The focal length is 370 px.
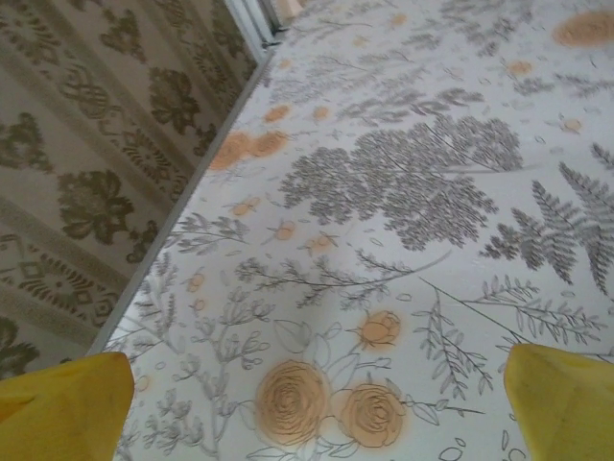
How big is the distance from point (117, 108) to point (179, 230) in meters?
0.142

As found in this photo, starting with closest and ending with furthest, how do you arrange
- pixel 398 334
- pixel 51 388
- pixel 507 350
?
pixel 51 388
pixel 507 350
pixel 398 334

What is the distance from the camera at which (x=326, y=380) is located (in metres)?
0.183

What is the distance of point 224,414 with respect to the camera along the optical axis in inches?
7.55

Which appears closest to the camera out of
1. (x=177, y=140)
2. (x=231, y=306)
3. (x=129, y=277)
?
(x=231, y=306)

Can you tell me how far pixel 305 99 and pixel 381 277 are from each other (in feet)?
0.643

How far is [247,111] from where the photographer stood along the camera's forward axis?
35.7 cm

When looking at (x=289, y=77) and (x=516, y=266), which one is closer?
(x=516, y=266)

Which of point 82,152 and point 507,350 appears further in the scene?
point 82,152

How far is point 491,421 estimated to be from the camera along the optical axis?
0.487ft

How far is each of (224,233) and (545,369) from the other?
22.4cm

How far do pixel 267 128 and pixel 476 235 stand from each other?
0.204m

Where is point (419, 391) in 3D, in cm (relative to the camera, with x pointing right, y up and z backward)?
(4.8, -7.1, -16.5)

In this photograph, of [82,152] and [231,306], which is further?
[82,152]

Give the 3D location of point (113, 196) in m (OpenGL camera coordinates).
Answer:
(-0.180, 0.032, -0.340)

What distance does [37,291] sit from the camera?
0.942 feet

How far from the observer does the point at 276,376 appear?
19.3cm

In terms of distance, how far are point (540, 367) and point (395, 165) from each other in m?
0.182

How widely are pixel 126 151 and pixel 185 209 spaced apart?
0.102 m

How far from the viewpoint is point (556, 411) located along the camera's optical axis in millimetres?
76

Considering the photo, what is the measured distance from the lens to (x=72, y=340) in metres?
0.312

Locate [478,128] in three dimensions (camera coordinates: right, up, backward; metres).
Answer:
(0.108, 0.066, -0.239)

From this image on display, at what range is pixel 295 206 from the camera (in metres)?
0.259
